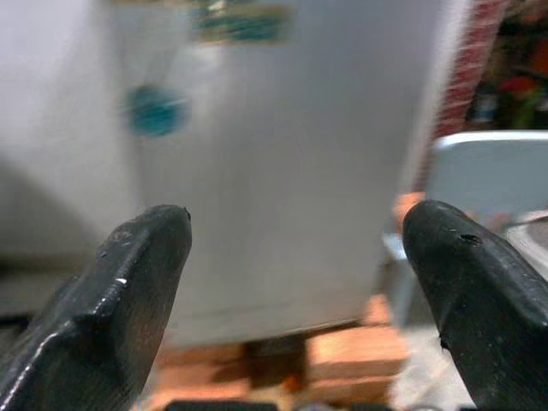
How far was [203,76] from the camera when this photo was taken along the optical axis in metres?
0.417

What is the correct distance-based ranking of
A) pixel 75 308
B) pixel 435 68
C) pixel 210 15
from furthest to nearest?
pixel 435 68 > pixel 210 15 > pixel 75 308

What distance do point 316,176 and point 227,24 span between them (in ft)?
0.821

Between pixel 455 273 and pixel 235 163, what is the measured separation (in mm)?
433

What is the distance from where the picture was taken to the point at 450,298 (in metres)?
0.078

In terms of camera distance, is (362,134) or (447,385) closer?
(362,134)

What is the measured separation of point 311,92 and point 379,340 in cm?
58.9

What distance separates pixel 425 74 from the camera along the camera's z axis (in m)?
0.499

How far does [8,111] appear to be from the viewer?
0.804 metres

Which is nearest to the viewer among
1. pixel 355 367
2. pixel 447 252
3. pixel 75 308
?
pixel 75 308

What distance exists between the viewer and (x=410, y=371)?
915mm

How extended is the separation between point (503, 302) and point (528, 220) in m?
0.937

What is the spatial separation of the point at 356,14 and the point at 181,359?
2.642 feet

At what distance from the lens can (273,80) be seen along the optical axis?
0.441 metres

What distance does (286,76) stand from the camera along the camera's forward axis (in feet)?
1.452

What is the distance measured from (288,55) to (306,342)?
2.024 feet

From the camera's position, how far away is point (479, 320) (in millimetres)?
69

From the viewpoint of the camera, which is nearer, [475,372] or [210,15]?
[475,372]

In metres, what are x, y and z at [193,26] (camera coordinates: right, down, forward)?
(-0.093, -0.197, 0.385)

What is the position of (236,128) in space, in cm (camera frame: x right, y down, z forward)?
(-5.4, -10.0, 46.4)

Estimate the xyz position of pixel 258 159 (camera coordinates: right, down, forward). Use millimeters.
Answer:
(-27, -63, 498)

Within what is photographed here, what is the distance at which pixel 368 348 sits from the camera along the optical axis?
0.767 m

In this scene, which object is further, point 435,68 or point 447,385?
point 447,385
